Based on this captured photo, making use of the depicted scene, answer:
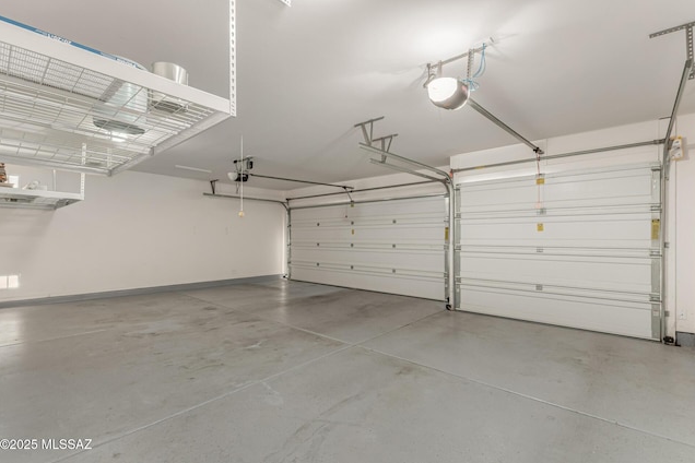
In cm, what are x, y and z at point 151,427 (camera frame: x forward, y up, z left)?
(181, -119, 119)

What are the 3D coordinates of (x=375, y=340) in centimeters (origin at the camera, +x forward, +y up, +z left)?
(338, -123, -32)

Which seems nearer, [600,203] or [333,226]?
[600,203]

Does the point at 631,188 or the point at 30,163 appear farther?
the point at 631,188

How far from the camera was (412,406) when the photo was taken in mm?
2043

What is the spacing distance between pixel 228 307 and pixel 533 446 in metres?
4.50

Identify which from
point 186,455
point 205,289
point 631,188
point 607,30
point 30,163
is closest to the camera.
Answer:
point 186,455

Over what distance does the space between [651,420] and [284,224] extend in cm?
794

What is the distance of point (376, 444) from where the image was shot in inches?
65.6

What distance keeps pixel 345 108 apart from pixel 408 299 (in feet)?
12.6

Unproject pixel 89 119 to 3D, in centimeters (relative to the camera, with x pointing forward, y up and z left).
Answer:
(175, 66, 152)

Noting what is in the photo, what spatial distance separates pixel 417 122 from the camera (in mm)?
3516

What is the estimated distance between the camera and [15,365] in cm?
265

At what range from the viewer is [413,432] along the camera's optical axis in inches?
69.7

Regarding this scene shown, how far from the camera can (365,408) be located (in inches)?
79.2

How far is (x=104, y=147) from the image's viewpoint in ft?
7.87

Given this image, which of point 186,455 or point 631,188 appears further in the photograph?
point 631,188

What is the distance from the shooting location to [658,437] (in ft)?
5.75

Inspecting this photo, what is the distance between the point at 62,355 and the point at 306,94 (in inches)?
136

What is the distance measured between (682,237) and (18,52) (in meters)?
5.40

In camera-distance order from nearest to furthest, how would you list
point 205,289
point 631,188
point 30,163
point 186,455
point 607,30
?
point 186,455 < point 607,30 < point 30,163 < point 631,188 < point 205,289

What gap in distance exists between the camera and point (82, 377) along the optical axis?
8.02 ft

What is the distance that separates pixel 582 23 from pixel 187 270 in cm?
745
